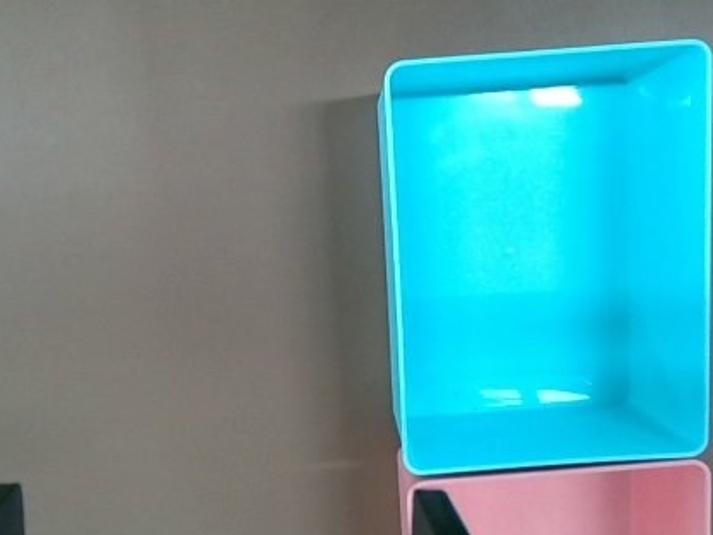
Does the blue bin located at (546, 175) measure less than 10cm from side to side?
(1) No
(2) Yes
1

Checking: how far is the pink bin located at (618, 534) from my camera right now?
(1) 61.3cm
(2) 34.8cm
1

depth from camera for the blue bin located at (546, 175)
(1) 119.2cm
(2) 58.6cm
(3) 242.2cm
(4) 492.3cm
2

